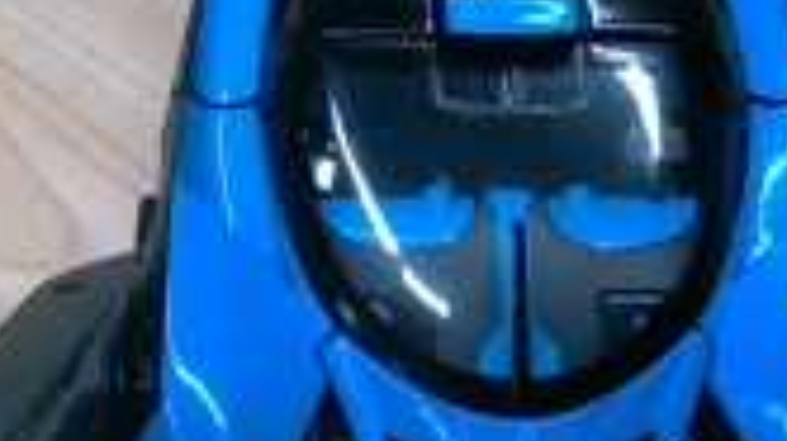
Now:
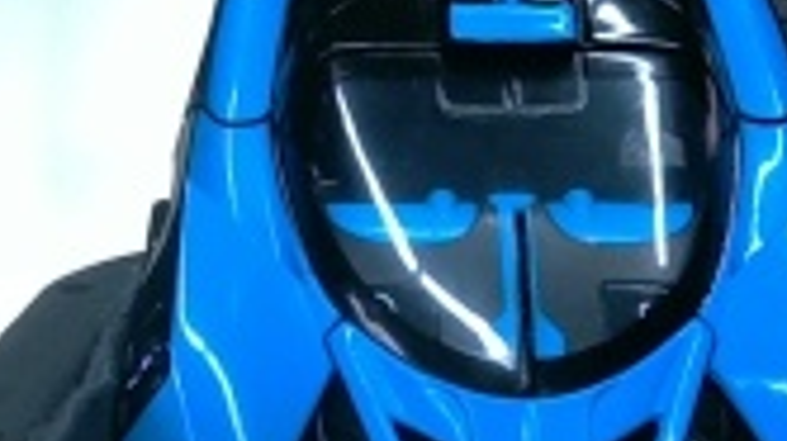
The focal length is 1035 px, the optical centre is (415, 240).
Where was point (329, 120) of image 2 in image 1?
moved
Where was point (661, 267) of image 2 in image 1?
moved
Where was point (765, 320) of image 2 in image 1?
moved
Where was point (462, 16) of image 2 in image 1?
moved
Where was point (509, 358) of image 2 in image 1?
moved
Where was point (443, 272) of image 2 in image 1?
moved
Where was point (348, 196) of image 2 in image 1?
moved
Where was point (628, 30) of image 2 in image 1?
moved
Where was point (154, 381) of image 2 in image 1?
on the gripper
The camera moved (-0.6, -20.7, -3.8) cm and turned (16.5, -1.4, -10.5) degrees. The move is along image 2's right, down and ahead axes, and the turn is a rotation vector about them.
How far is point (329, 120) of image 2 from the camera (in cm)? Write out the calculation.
Same point in image 1: it moved, so can't triangulate
Depth ≈ 7.9 cm
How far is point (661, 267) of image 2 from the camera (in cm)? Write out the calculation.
Same point in image 1: it moved, so can't triangulate
Depth ≈ 7.4 cm
